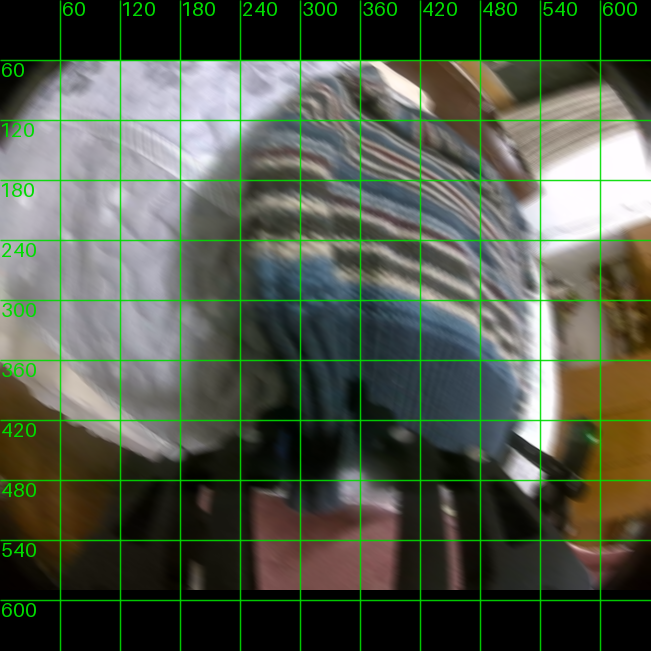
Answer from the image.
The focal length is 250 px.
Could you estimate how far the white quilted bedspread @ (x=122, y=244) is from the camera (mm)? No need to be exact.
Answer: 85
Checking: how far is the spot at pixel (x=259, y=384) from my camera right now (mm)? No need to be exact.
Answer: 118
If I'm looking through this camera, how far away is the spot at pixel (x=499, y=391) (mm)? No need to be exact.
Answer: 172
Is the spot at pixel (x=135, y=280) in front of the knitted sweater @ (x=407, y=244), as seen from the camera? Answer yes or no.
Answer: Yes
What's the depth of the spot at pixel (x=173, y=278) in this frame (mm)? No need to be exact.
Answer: 100
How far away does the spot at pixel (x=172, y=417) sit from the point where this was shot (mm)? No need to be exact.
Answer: 98
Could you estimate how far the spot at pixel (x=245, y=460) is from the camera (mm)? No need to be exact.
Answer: 64
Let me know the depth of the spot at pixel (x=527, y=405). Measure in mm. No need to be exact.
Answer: 319
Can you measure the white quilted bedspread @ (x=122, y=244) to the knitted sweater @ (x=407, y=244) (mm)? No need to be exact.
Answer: 156
